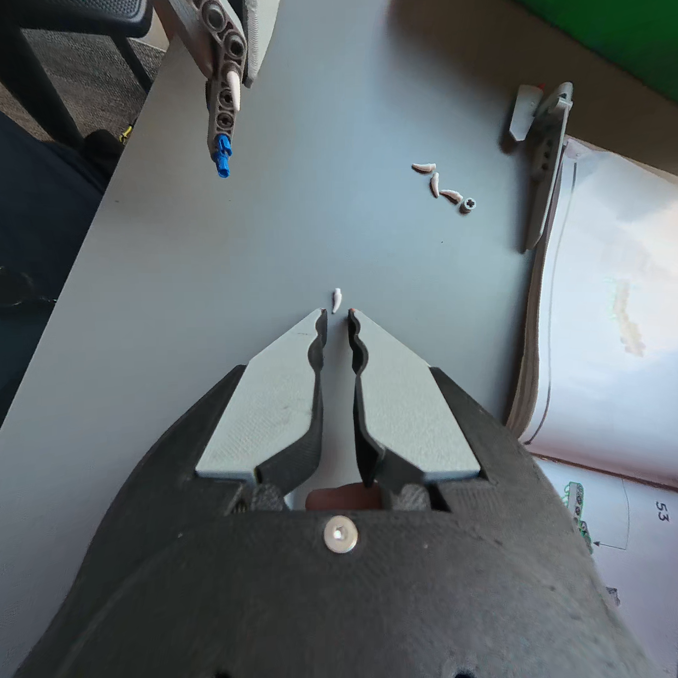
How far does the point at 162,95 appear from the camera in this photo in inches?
6.11

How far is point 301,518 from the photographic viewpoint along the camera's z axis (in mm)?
52

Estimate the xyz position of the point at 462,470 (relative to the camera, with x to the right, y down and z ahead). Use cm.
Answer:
(2.8, 3.0, 6.4)

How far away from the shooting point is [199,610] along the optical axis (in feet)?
0.135

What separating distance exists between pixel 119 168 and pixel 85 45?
1.336m

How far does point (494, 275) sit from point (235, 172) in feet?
0.521

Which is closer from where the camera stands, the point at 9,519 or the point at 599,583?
the point at 599,583

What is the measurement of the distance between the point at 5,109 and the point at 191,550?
1.475 meters

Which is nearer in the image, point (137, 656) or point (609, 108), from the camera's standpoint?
point (137, 656)

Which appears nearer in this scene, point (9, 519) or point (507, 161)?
point (9, 519)

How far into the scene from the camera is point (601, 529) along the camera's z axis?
153 millimetres

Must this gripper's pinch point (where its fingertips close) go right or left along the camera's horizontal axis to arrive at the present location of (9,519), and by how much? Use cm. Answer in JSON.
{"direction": "left", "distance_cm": 15.1}

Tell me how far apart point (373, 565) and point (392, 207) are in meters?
0.165

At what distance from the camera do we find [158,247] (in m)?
0.148

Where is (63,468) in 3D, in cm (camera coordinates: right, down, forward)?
(-13.0, 6.1, 13.5)

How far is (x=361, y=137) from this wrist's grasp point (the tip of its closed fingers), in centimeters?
10.5

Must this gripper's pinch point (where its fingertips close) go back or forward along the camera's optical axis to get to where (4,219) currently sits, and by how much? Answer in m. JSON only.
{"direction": "forward", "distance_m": 0.036}

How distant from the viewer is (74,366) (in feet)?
0.456

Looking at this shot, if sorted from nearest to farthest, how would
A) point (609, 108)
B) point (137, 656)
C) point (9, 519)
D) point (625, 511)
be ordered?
point (137, 656) → point (9, 519) → point (625, 511) → point (609, 108)

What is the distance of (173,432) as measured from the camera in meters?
0.072

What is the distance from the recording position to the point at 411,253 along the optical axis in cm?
16.3

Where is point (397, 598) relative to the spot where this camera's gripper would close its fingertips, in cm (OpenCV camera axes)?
(0.9, 5.3, -11.0)

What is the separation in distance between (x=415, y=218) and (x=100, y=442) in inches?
7.92

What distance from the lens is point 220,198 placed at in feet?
0.505

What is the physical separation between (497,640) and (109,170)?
464 mm

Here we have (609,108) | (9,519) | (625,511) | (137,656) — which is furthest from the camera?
(609,108)

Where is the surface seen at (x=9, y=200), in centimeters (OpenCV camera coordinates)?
(-22.4, -9.4, 19.3)
